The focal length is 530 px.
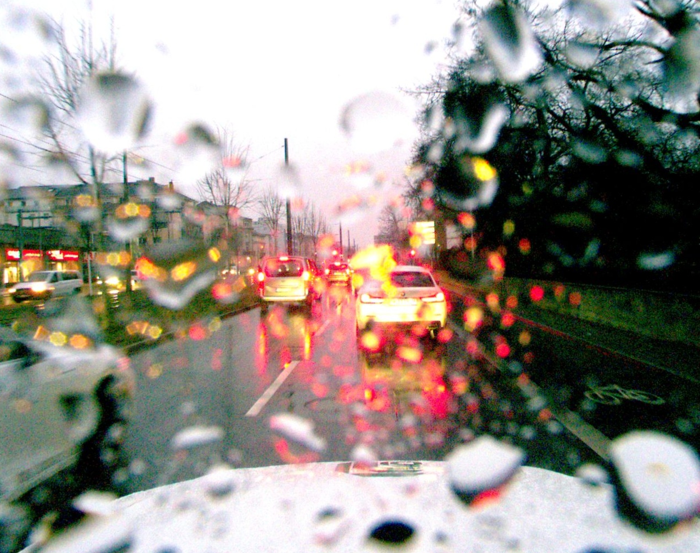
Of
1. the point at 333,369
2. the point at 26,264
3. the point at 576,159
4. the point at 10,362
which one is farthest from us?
the point at 26,264

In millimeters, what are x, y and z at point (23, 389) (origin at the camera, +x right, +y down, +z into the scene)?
(-1935, 666, 3303)

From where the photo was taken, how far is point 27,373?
338 cm

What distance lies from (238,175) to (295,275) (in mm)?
6764

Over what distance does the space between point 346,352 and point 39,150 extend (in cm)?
763

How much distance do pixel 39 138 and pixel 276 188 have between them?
20124mm

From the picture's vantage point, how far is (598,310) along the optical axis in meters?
11.1

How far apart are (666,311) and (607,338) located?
1.08m

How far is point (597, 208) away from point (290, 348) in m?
10.2

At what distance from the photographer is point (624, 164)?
13862mm

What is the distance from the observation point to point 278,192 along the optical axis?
103 ft

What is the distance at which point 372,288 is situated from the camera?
33.2ft

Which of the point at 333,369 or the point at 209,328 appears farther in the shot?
the point at 209,328

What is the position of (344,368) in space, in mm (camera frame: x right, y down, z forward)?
(-62, 1684, 9982)

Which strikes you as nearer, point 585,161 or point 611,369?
point 611,369

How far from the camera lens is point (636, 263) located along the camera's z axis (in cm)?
1195

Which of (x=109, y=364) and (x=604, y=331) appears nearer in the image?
(x=109, y=364)

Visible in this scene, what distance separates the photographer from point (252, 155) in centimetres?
2263

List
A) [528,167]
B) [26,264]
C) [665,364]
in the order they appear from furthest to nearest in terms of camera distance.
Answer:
[26,264]
[528,167]
[665,364]

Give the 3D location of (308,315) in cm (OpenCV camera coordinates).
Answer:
(-129, 125, 1764)

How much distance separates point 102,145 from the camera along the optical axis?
11731 mm

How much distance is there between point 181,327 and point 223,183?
34.2ft

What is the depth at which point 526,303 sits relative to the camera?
649 inches
